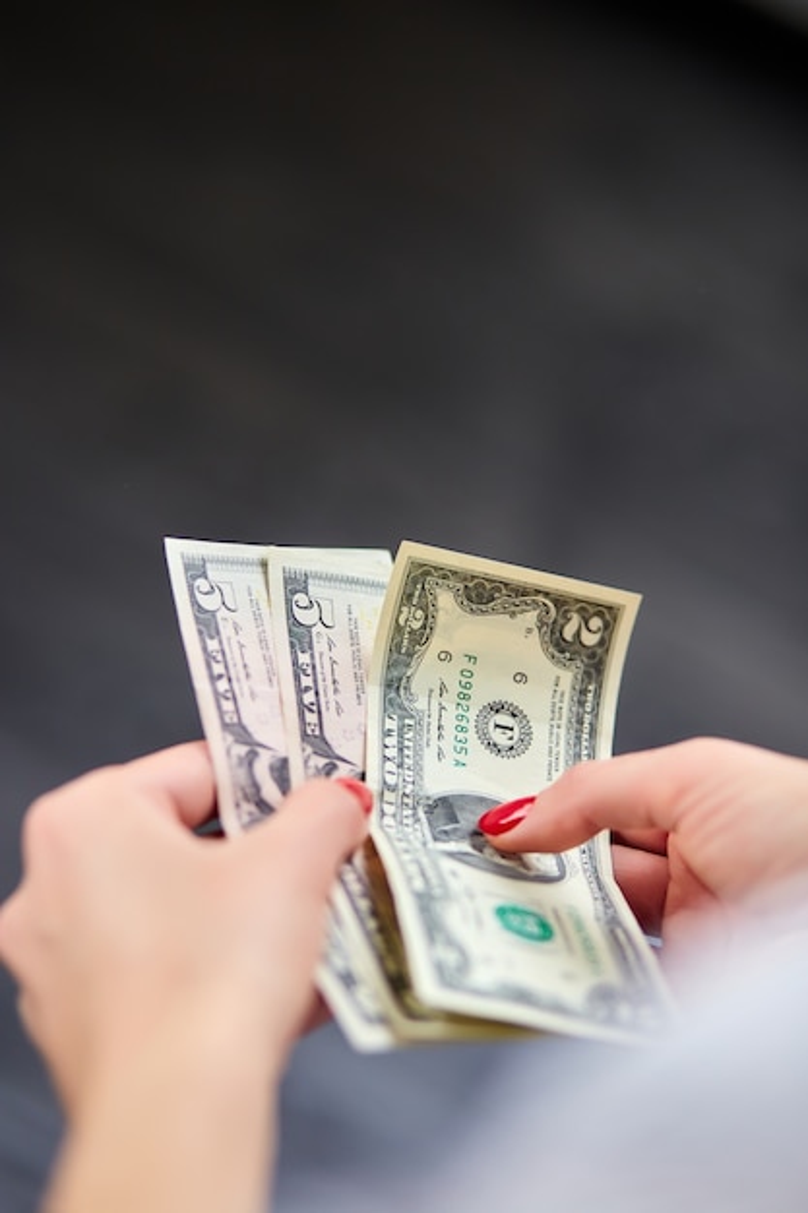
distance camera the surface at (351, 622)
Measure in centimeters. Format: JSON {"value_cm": 55.2}
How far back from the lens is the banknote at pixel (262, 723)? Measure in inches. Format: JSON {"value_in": 20.1}
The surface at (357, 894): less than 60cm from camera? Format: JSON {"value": true}
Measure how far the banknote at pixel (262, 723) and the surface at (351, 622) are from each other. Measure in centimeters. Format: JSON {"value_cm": 5.5}
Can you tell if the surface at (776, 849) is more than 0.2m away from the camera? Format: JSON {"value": true}
